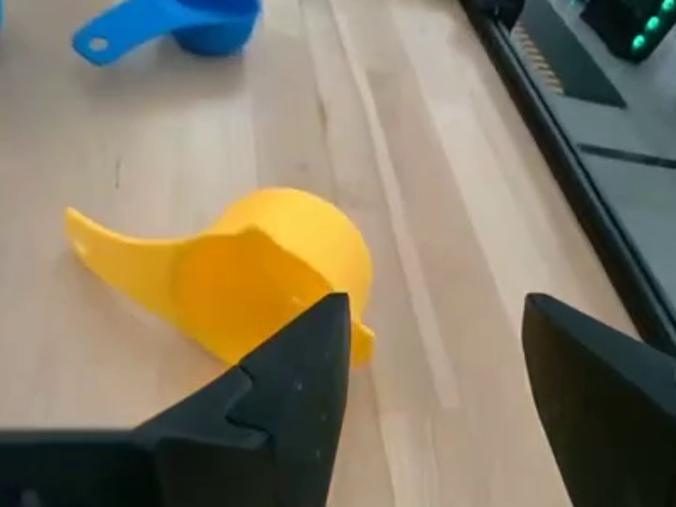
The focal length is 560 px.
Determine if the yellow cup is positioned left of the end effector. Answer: yes
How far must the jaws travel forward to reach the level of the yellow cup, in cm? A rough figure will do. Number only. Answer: 10
